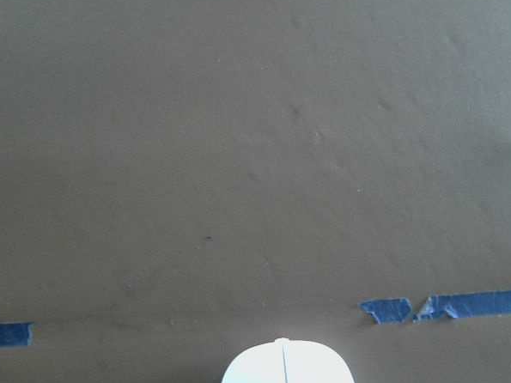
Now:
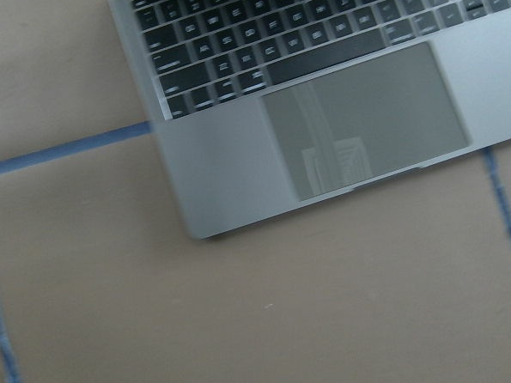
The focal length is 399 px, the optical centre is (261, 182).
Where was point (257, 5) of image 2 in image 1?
out of view
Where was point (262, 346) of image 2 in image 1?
out of view
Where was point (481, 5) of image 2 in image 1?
out of view
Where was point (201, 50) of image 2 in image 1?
out of view
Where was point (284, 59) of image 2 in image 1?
out of view
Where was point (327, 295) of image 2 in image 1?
out of view
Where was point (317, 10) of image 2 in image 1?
out of view
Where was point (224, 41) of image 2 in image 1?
out of view
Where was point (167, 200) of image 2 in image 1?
out of view
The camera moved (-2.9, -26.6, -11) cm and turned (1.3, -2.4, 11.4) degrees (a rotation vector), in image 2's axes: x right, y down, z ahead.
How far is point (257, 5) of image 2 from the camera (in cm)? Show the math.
Same point in image 1: out of view, so can't triangulate
Depth by eye ≈ 31.3 cm
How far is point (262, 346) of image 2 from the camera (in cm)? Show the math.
Same point in image 1: out of view, so can't triangulate
Depth by eye ≈ 29.8 cm
